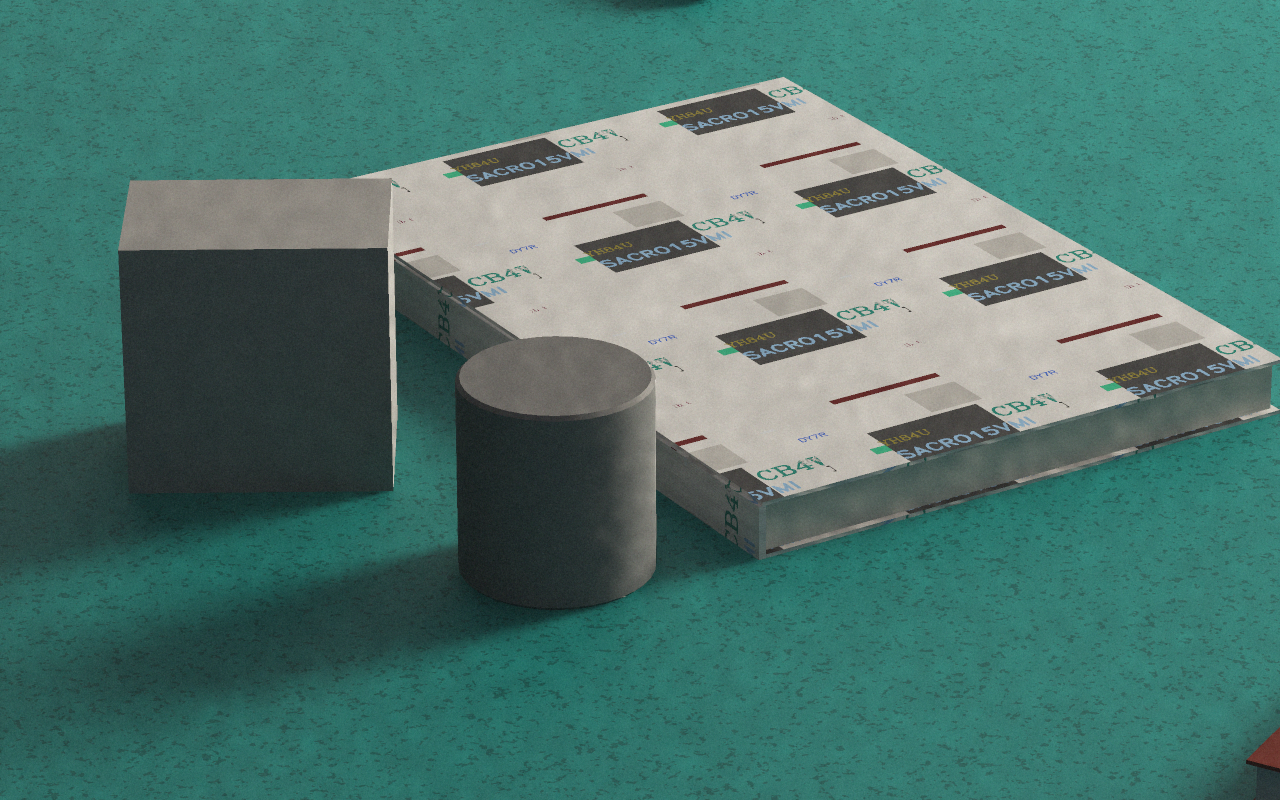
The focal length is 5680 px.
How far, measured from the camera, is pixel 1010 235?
1484 millimetres

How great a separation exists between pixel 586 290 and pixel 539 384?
0.456 feet

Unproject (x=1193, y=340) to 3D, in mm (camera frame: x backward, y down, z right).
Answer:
(-1423, -15, 139)

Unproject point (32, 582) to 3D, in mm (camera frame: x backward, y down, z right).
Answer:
(-1335, 43, -143)

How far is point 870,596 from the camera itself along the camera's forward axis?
4.354ft

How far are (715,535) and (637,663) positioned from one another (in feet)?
0.226

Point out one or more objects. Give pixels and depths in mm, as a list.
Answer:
- block [259,335]: 1362 mm

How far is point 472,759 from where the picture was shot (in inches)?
49.41

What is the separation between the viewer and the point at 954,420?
138.0 centimetres

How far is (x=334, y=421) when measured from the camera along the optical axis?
1372mm

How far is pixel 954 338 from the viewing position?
1.425 meters

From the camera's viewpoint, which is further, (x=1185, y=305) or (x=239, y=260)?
(x=1185, y=305)

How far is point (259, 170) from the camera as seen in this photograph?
5.137ft

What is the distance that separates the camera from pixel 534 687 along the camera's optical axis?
1.286m

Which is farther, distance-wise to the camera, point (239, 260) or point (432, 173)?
point (432, 173)

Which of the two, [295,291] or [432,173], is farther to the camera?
[432,173]

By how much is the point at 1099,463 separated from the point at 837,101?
0.247 meters
